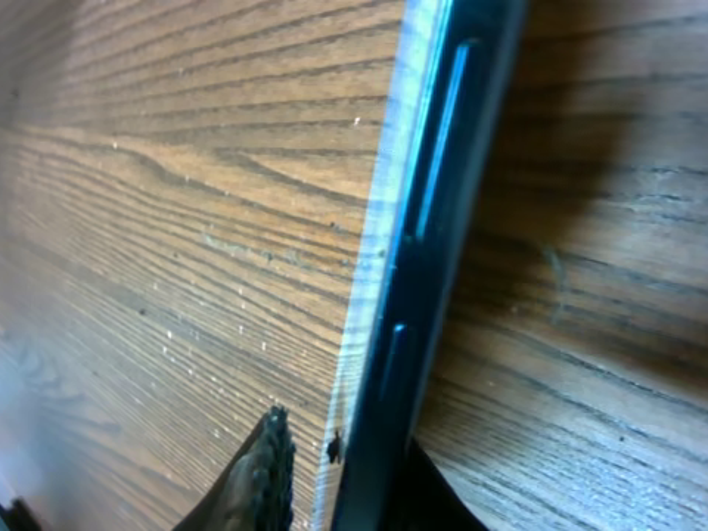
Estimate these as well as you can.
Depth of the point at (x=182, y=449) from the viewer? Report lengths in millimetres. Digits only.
227

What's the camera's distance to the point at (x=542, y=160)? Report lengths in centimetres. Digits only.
10.3

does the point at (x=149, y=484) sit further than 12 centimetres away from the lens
yes

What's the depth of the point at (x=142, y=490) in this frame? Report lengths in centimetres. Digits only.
26.6

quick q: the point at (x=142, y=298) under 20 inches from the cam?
yes

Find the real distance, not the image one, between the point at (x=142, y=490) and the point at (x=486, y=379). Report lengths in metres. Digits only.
0.232

